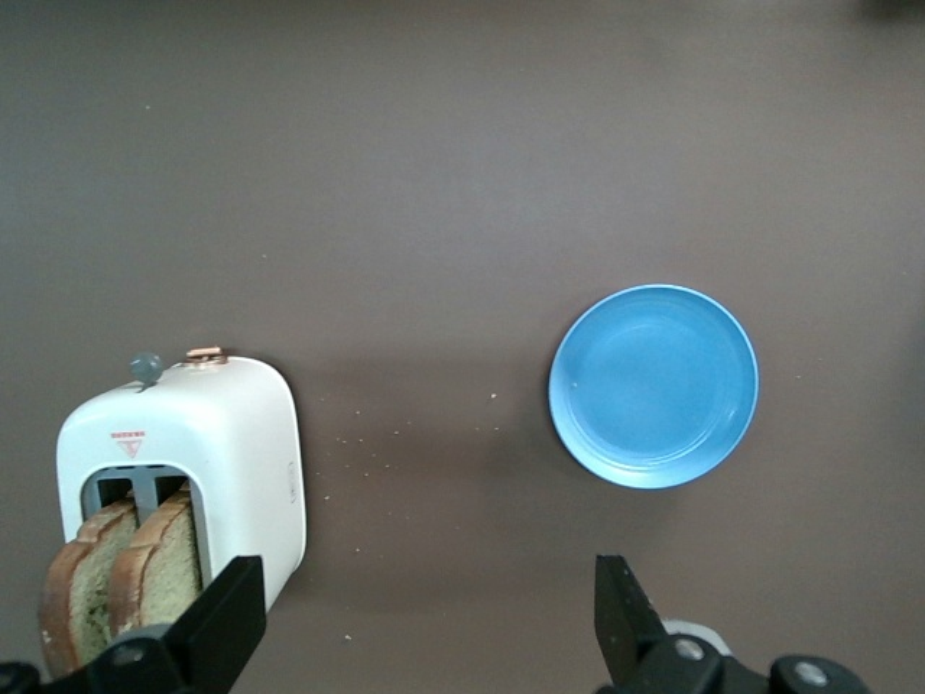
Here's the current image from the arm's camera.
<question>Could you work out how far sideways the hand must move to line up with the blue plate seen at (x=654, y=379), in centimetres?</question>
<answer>19.1 to the right</answer>
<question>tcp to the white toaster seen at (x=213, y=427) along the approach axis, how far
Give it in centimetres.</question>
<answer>23.2</answer>
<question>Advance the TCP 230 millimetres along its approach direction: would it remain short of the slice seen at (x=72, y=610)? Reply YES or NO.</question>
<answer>NO</answer>
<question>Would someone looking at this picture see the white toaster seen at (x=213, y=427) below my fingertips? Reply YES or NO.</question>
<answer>NO</answer>
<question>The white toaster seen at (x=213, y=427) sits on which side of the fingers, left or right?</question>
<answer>left</answer>
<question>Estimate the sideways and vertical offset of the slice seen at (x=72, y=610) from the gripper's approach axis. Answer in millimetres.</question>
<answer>233 to the left and 112 down</answer>
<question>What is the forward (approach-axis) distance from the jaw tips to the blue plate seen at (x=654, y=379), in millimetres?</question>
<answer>382</answer>
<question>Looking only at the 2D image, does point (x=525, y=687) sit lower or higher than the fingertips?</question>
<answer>lower</answer>
